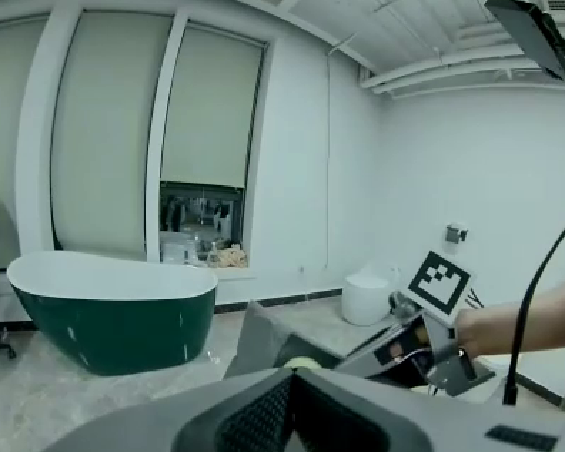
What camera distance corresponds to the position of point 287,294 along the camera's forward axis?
86.31 inches

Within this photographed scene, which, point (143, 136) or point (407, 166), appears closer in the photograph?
point (143, 136)

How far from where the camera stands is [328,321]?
1915mm

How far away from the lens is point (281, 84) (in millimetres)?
1861

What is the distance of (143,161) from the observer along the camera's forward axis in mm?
1542

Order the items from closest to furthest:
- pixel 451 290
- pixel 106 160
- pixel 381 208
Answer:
pixel 451 290 → pixel 106 160 → pixel 381 208

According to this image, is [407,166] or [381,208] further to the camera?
[381,208]

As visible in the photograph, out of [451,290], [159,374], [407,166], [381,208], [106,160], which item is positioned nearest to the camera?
[451,290]

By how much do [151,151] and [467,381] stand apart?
1.894 meters

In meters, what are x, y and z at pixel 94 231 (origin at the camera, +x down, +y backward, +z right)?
(-0.014, -1.435, -1.494)

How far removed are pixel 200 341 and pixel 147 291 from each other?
0.536m

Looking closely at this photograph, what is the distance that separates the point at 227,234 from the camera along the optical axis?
2023mm

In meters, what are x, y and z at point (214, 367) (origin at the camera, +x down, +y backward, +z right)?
(0.889, -1.163, -0.448)

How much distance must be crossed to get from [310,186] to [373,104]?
4.460 ft

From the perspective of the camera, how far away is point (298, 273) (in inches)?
87.70

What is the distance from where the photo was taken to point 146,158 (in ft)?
5.020

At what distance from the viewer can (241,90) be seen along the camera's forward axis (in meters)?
1.860

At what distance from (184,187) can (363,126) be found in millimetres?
1990

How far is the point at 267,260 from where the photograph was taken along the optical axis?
2.038 metres

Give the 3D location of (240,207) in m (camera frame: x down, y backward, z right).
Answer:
(-0.180, -2.041, -0.395)

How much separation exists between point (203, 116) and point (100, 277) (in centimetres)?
148.7

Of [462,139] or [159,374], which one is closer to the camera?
[159,374]

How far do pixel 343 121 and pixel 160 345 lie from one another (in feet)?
8.304
